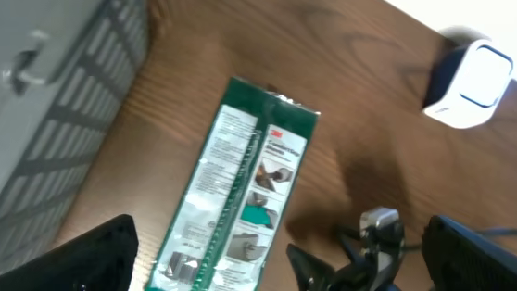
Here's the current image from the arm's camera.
The arm brings its fingertips to the green packet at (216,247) by translating the gripper 7.9 cm left, 23.8 cm down and 20.4 cm forward.
In the eye-in-hand camera, the up/down gap between the gripper's aim and the grey basket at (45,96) is 2.5 cm up.
I need to move sideways to line up with the grey basket, and the move is 10.1 cm left.
The along-axis distance from the fingertips to the grey basket works out to 5.2 cm.
